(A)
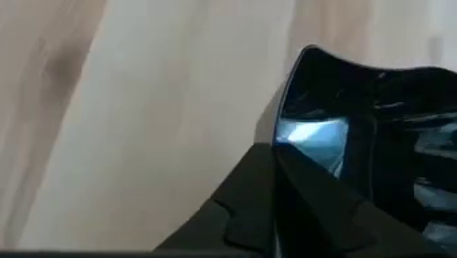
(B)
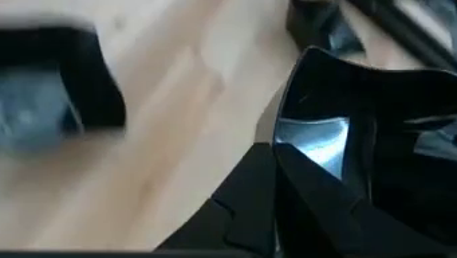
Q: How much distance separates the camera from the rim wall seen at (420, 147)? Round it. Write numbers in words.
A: Fifteen centimetres
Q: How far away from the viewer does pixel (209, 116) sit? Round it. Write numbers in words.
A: Thirty-five centimetres
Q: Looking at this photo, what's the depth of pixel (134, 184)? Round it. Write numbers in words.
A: Twenty-nine centimetres
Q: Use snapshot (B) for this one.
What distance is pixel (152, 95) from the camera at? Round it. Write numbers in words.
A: Thirty-three centimetres
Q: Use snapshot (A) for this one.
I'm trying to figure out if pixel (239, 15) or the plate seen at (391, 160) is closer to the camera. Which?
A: The plate seen at (391, 160)
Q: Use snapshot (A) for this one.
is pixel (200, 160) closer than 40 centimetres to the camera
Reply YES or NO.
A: YES
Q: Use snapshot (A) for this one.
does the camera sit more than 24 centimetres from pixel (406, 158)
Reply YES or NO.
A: NO
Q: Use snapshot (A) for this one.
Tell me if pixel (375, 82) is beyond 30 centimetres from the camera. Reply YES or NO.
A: NO
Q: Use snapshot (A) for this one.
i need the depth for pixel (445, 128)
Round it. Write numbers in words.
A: Fourteen centimetres
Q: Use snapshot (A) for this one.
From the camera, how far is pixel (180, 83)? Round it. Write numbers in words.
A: Nineteen centimetres
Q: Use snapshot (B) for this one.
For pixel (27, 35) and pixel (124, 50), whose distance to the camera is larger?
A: Pixel (124, 50)
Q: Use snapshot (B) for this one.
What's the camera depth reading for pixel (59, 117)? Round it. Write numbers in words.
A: Twenty-eight centimetres
